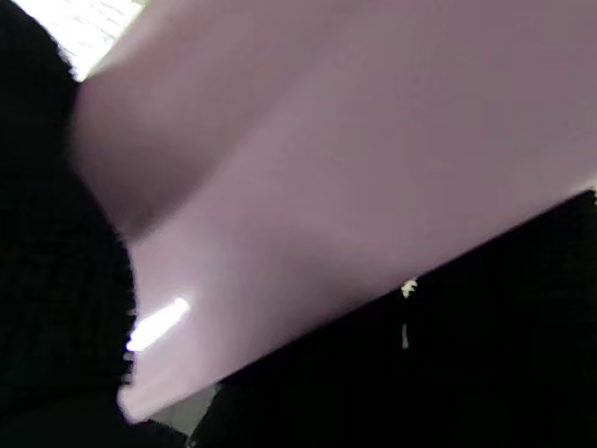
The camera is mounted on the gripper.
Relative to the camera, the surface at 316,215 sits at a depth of 3.5 inches.
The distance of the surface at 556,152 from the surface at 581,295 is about 1.4 inches.
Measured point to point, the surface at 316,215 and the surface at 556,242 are 2.1 inches apart.
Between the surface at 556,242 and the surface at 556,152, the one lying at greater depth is the surface at 556,242.
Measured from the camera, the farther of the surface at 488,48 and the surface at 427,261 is the surface at 427,261.
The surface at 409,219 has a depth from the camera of 3.5 inches.
